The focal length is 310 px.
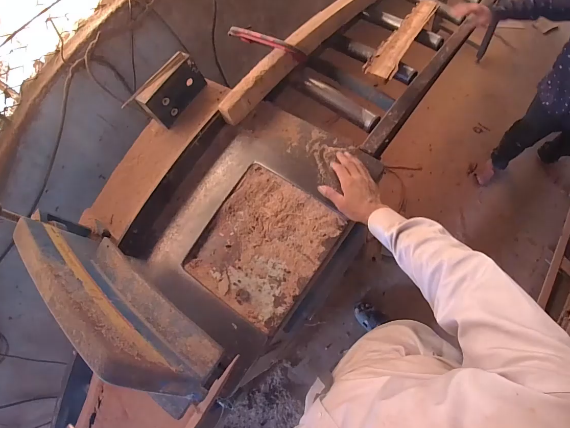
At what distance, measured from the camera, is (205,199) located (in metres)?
0.754

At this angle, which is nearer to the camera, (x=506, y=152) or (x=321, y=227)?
(x=321, y=227)

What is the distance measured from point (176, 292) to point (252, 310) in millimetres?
189

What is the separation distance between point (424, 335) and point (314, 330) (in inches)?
38.08

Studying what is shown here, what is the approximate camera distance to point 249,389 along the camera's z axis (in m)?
1.434

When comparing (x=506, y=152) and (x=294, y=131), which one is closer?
(x=294, y=131)

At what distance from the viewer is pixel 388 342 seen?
1.776ft

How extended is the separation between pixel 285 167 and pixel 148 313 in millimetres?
444

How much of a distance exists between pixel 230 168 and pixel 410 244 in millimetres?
480

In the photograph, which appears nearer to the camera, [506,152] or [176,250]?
[176,250]

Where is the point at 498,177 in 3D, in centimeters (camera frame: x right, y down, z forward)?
(123.5, -25.8, 152.4)

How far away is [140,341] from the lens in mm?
451

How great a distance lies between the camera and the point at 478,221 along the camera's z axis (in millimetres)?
1490

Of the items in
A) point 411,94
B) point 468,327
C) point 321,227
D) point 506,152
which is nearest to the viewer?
point 468,327

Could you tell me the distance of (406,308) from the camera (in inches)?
53.37

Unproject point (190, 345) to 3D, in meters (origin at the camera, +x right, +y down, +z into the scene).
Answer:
(-0.174, 0.226, 0.505)

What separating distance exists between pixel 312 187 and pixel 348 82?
0.347m

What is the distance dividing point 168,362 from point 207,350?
75 millimetres

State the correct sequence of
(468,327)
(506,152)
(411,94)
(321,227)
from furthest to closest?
1. (506,152)
2. (411,94)
3. (321,227)
4. (468,327)

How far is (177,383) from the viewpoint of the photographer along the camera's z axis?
0.444 m

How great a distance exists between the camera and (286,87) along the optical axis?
34.89 inches

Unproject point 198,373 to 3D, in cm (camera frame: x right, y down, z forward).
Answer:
(-16.1, 27.3, 48.6)

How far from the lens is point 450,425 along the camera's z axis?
18.0 cm
